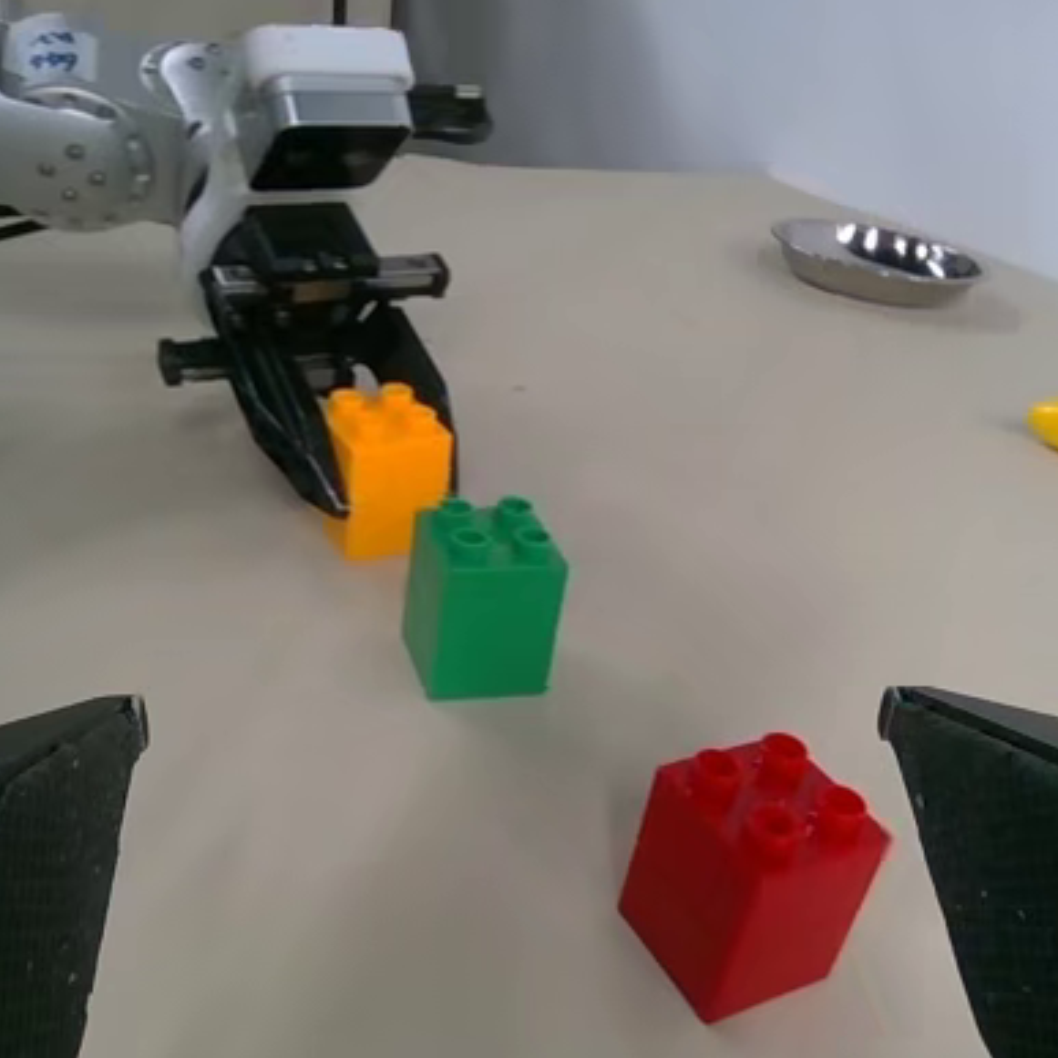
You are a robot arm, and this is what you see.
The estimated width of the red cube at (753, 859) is 5 centimetres.
